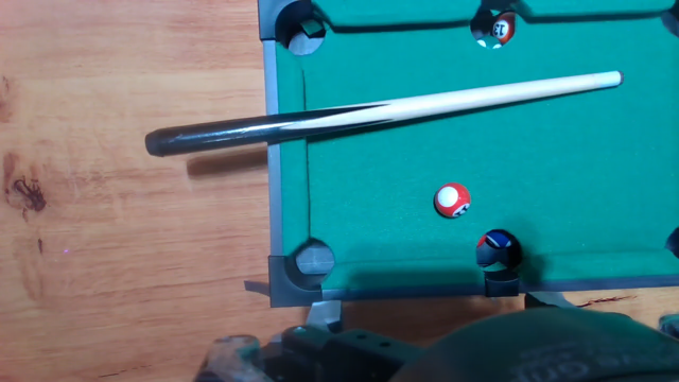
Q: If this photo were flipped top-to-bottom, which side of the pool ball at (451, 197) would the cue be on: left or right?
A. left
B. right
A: A.
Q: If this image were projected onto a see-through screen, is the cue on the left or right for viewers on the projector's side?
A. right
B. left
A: B.
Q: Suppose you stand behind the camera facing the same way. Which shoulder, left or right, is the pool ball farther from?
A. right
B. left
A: B.
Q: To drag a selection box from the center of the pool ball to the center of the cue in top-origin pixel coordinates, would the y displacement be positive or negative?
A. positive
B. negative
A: B.
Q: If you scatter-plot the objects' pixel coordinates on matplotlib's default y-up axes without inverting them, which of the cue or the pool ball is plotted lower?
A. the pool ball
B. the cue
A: B.
